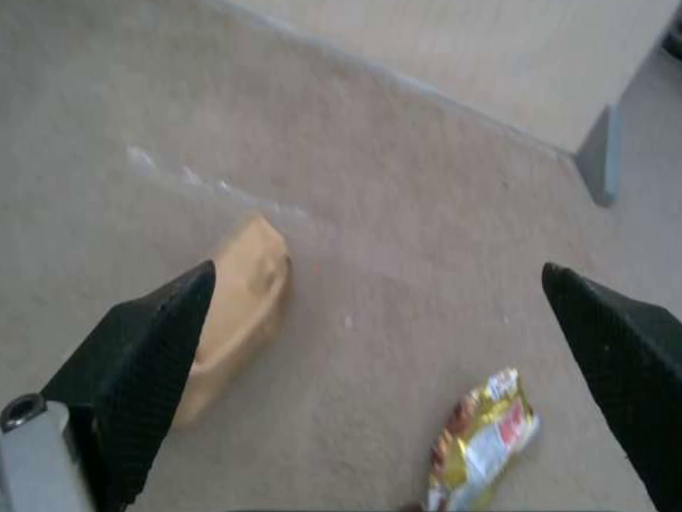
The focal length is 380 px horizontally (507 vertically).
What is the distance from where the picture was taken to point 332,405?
33.1 centimetres

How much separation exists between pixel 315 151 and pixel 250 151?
93 mm

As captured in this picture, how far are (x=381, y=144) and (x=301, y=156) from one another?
146mm

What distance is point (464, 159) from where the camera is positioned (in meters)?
0.654

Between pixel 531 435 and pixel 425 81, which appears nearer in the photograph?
pixel 531 435

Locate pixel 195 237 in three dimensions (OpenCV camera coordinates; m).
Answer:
(-0.149, -0.014, 0.390)

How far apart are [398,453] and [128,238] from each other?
0.959 ft

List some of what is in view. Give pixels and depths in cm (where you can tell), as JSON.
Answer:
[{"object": "yellow wrapper", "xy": [481, 443]}, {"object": "brown paper bag", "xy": [240, 310], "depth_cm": 29.2}]

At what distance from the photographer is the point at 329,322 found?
0.379m

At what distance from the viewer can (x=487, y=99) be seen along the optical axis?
81.8 cm

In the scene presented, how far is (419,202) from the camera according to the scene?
0.541 metres

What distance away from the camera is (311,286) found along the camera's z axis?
398mm

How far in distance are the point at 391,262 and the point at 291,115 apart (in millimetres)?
240

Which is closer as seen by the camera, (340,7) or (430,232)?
(430,232)

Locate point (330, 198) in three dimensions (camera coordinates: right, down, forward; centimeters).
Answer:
(-1.3, -5.5, 48.7)

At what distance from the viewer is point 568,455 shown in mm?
376

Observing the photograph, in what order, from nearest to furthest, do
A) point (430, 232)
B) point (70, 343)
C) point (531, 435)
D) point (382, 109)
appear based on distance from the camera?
1. point (70, 343)
2. point (531, 435)
3. point (430, 232)
4. point (382, 109)

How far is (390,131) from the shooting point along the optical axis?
2.063 feet
